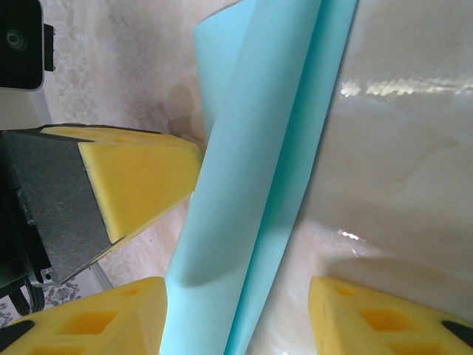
- what's the in-plane offset to the light turquoise paper plane from the tool tip's line
[1] 4 mm to the right, then 71 mm down [2] 4 mm to the right, then 71 mm up
- 2
- Forward distance along the gripper's pointing direction, fingertips to the light turquoise paper plane? (in mm)
- 14 mm.
